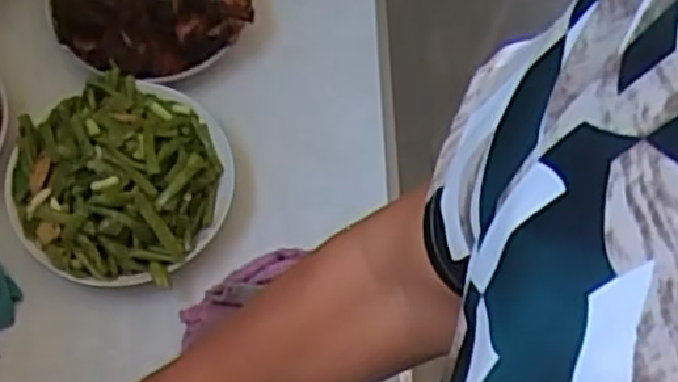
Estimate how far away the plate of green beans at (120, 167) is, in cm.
68.0
